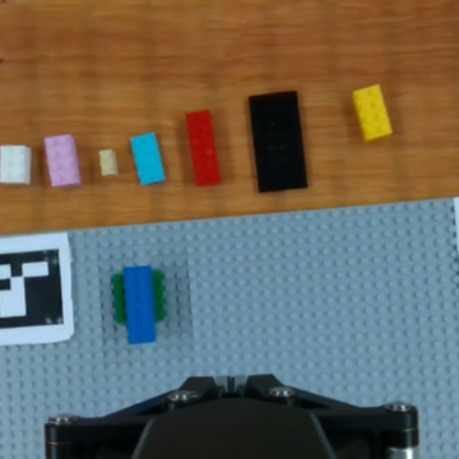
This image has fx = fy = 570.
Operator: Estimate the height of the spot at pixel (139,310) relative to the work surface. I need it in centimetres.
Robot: 2 centimetres
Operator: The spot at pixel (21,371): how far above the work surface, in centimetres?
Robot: 0 centimetres
